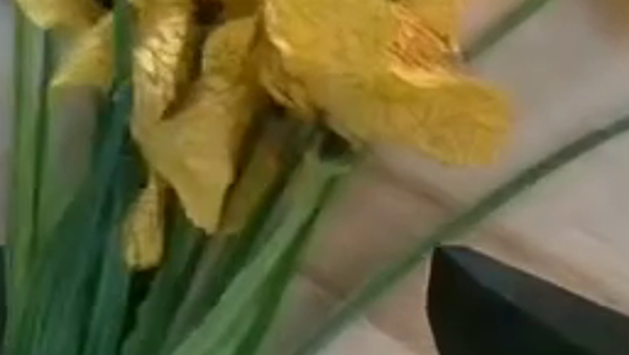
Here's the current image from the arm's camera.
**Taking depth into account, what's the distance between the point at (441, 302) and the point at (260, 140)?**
approximately 3.2 cm

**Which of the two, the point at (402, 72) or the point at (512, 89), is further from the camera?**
the point at (512, 89)

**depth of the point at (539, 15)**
approximately 12.5 cm

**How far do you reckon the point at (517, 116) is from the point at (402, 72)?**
approximately 3.4 cm

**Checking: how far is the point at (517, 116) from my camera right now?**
approximately 12.7 cm

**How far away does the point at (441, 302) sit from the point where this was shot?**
approximately 11.0 cm

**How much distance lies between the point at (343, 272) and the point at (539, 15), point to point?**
approximately 4.9 cm

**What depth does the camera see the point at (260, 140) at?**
approximately 11.3 cm

